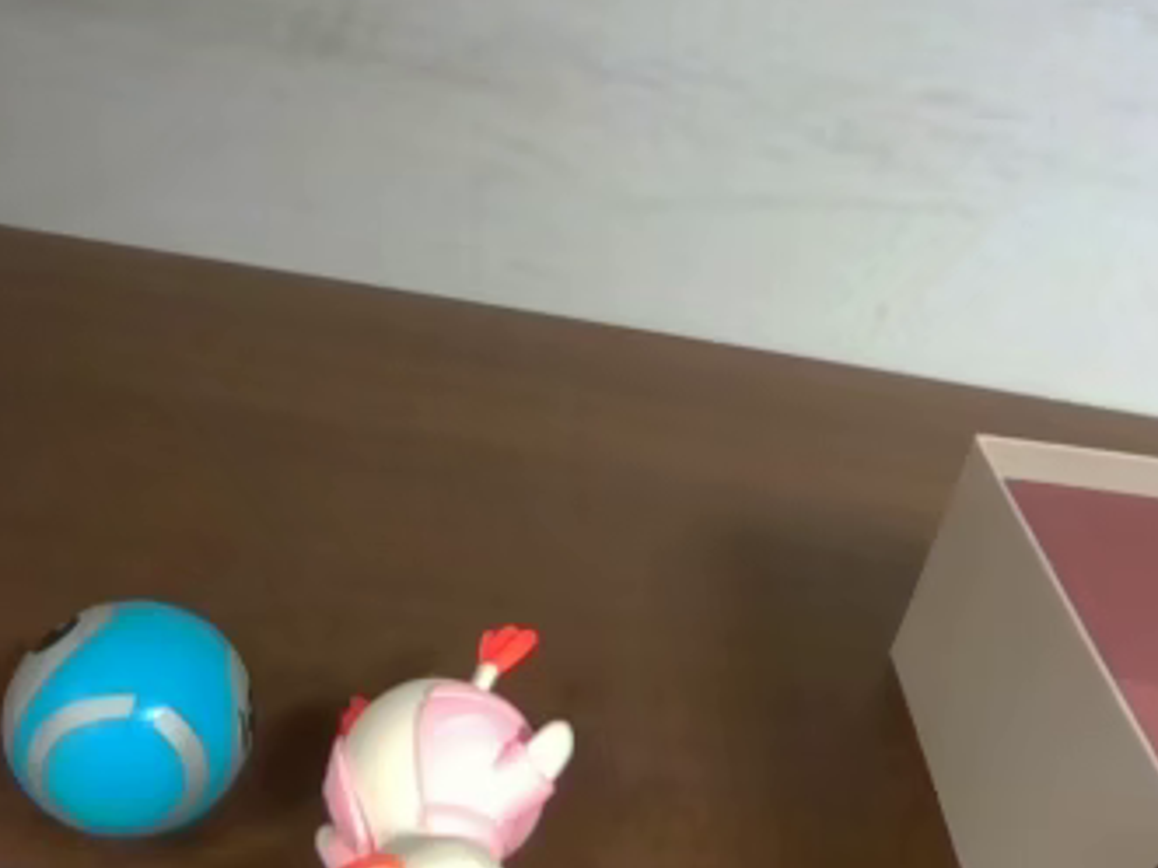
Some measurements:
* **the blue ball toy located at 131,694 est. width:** 0.055 m.
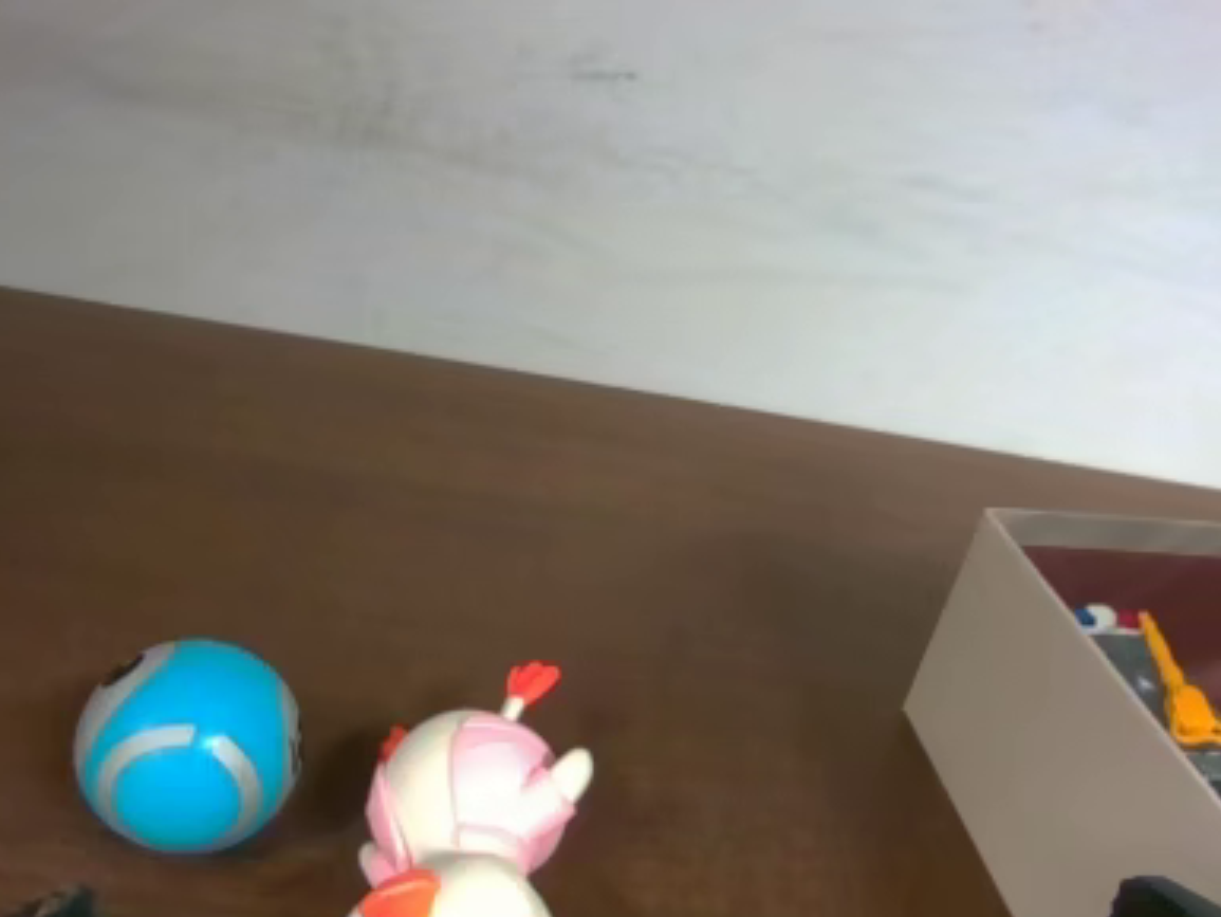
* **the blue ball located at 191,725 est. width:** 0.055 m.
